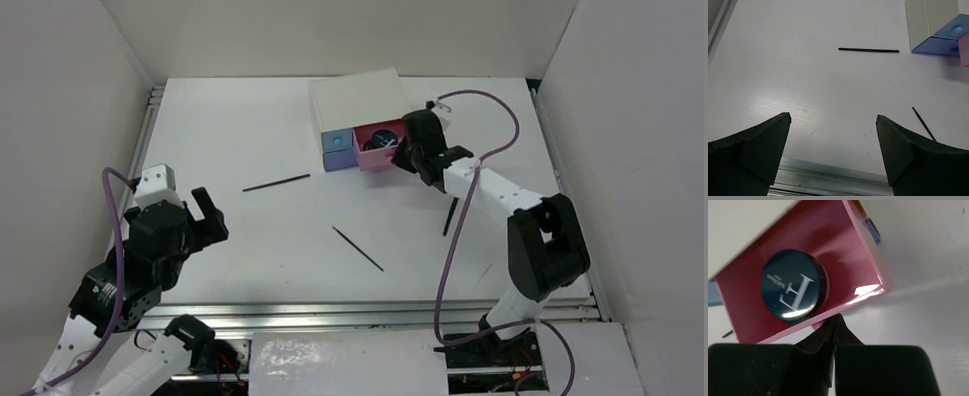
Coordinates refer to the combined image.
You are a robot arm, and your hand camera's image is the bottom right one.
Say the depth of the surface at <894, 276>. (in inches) Approximately 9.2 in
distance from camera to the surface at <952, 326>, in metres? Approximately 0.210 m
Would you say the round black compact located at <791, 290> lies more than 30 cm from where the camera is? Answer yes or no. No
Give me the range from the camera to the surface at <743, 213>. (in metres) Approximately 0.124 m
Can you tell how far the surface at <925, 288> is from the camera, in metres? Approximately 0.219 m
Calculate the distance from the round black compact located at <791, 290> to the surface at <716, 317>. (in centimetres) Approximately 40.0 cm
